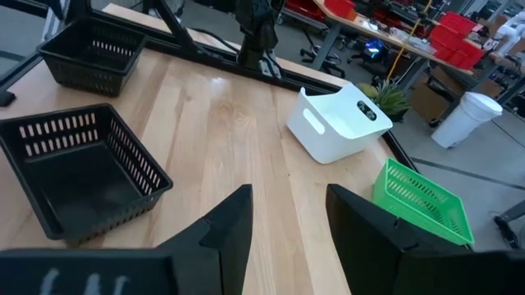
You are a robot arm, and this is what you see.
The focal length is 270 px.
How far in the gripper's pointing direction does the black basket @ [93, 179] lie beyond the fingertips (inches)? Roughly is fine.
Ignoring sideways offset, the black basket @ [93, 179] is ahead of the fingertips along the tool axis by 7 in.
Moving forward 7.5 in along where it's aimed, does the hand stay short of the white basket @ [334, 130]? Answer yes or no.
Yes
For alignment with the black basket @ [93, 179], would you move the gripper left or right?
To center on the black basket @ [93, 179], the arm must translate left.
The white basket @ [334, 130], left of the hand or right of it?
Relative to my fingers, the white basket @ [334, 130] is on my right.
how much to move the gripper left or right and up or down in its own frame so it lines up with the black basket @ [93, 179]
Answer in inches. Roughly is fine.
The sideways and vertical offset from the gripper's axis to the black basket @ [93, 179] is 8 in to the left and 3 in down.
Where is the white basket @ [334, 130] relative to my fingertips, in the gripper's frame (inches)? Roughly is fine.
The hand-frame displacement from the fingertips to the white basket @ [334, 130] is 4 in to the right, 3 in down and 13 in forward.
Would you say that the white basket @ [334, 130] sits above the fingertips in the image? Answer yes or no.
Yes.
